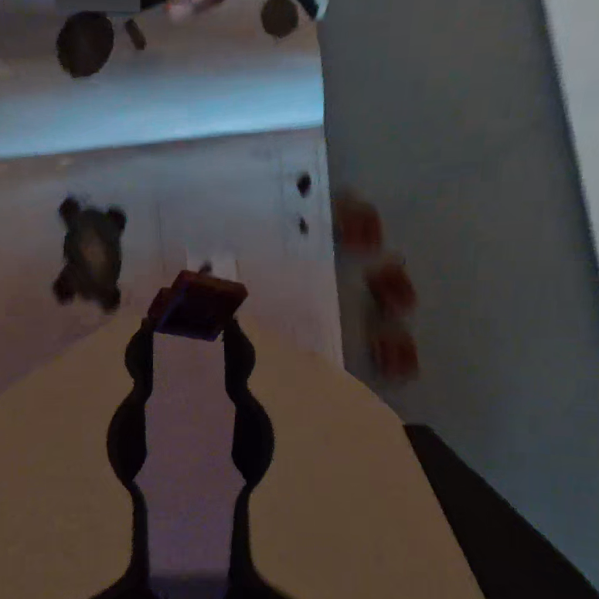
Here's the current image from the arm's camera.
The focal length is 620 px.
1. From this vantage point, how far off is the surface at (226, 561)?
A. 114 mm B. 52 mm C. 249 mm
C
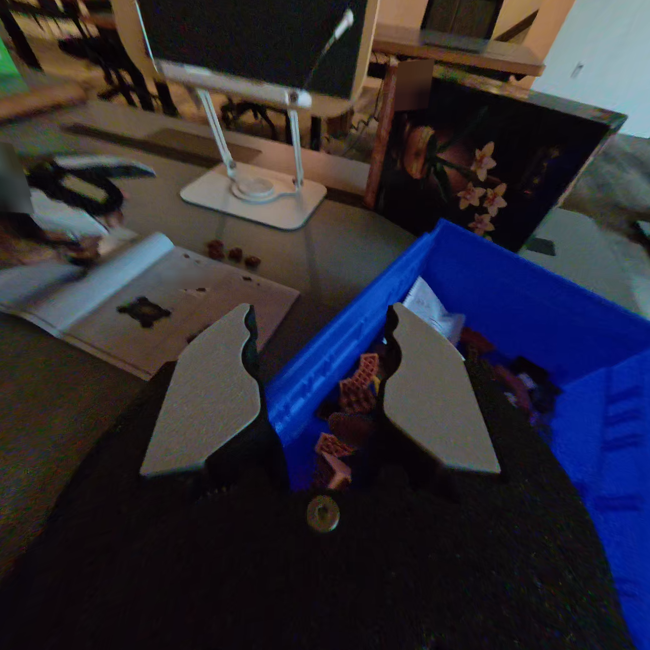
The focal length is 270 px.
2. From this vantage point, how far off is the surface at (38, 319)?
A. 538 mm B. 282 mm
B
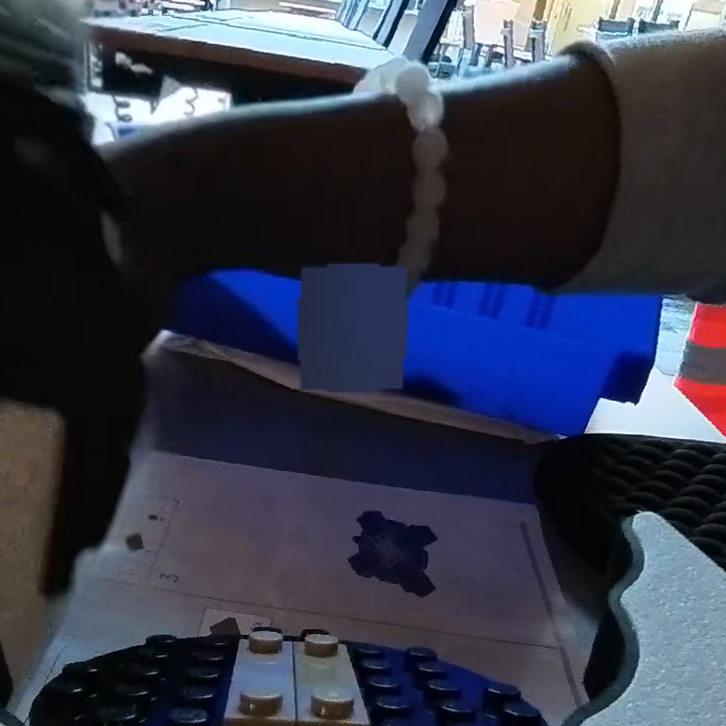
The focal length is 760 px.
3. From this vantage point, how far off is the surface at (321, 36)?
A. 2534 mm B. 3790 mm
A
